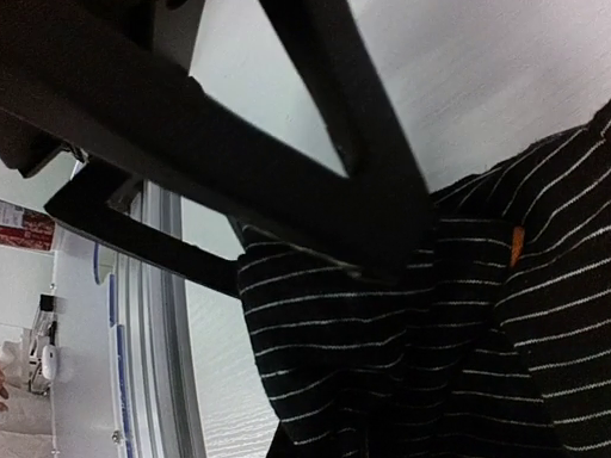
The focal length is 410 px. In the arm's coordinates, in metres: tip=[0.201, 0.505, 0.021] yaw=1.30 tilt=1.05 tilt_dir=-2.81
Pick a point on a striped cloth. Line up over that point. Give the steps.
Striped cloth: pixel (561, 373)
Spot straight below the gripper: (395, 408)
Offset right in the image ~ 0.056 m
Offset up in the image ~ 0.010 m
Image right, in the arm's axes = (cos(yaw), sin(yaw)) = (cos(1.30), sin(1.30)) = (0.267, 0.964)
Image up, in the arm's axes = (-sin(yaw), cos(yaw)) = (-0.964, 0.267)
Move = offset right * image right + offset up * image up = 0.056 * (0.267, 0.964) + 0.010 * (-0.964, 0.267) = (0.005, 0.057) m
Target = tip + move = (0.201, 0.505) + (0.005, 0.057) = (0.206, 0.562) m
Length of the move = sqrt(0.005**2 + 0.057**2) = 0.057 m
Lined up before moving (within 0.02 m)? 0.057 >= 0.02, so no
